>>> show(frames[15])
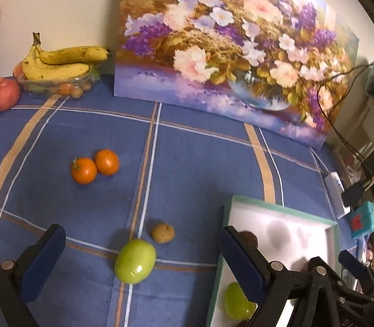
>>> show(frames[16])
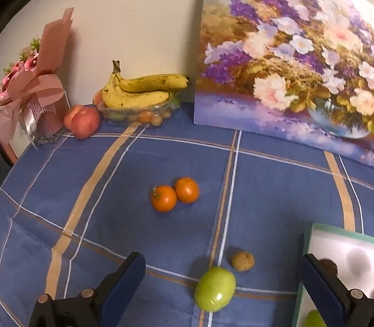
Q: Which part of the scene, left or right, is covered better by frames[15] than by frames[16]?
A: right
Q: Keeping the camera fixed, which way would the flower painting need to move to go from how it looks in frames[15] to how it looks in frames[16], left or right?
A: right
